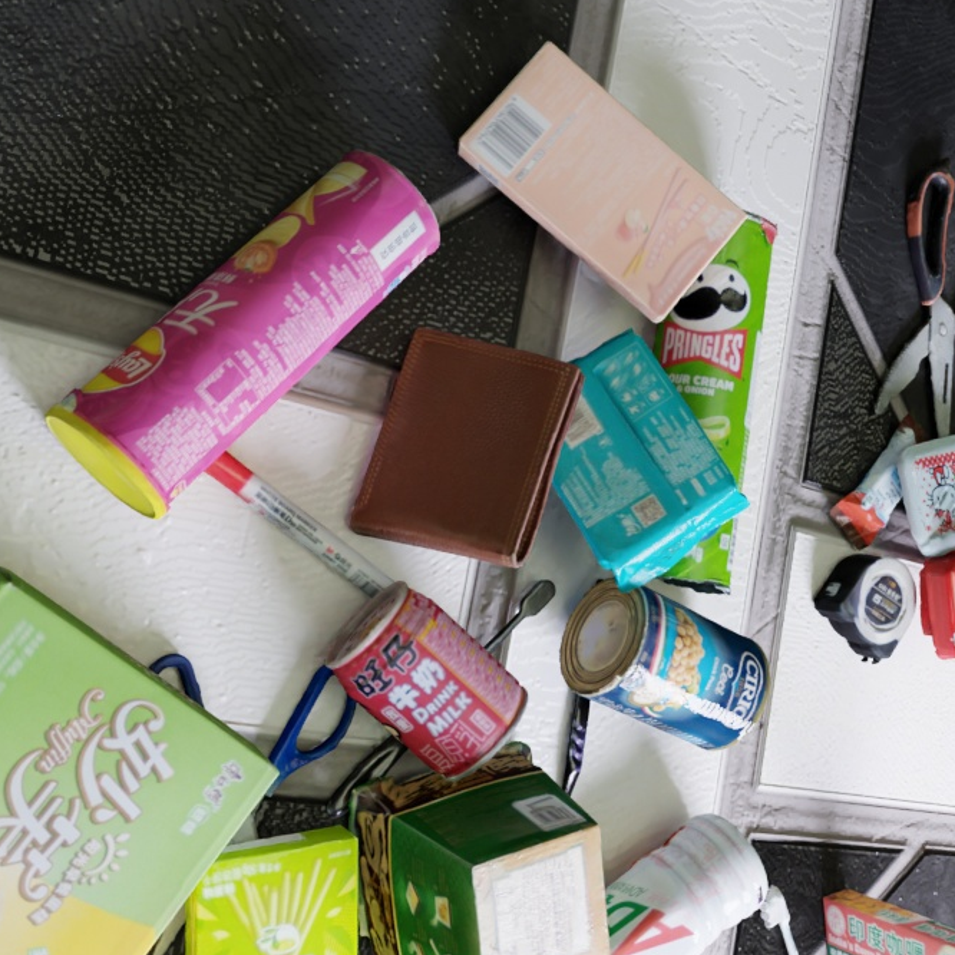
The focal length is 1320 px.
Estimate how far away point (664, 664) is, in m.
0.756
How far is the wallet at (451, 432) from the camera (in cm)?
72.8
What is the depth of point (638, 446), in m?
0.737
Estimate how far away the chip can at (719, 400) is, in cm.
82.5
